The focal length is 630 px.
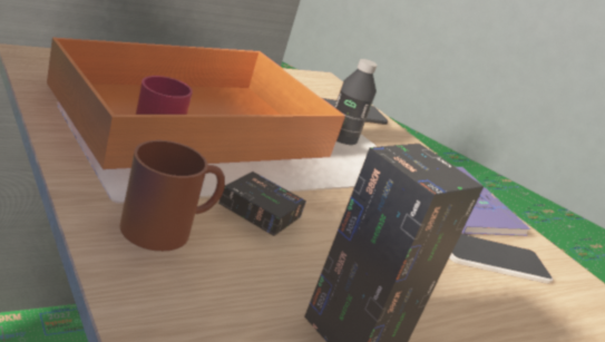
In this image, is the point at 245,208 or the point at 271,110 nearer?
the point at 245,208

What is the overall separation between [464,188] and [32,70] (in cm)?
73.5

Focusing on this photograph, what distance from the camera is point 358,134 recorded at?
108.0 cm

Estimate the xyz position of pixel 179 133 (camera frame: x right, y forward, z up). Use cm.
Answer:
(-16.1, 81.6, 5.0)

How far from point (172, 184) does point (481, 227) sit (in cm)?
49.5

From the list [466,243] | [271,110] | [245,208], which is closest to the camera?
[245,208]

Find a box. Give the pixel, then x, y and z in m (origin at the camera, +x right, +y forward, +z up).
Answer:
(389, 252), at (0.076, 0.558, -0.071)

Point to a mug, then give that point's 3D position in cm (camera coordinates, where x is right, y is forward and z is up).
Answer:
(165, 196), at (-14.1, 64.1, -2.7)

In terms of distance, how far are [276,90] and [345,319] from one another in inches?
22.93

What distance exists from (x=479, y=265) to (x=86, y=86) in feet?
1.867

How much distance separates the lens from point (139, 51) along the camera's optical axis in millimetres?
1004

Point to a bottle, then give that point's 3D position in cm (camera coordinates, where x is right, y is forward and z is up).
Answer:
[355, 101], at (8.8, 104.4, 11.4)

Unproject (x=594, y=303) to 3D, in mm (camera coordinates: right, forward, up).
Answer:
(384, 862, -174)

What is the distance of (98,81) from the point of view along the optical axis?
0.990 metres

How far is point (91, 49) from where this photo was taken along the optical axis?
3.130ft

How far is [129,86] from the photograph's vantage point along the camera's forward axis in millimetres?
1020

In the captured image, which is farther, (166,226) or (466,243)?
(466,243)

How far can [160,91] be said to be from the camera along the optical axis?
884 millimetres

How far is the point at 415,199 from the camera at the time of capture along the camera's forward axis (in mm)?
532

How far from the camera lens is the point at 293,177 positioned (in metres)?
0.914
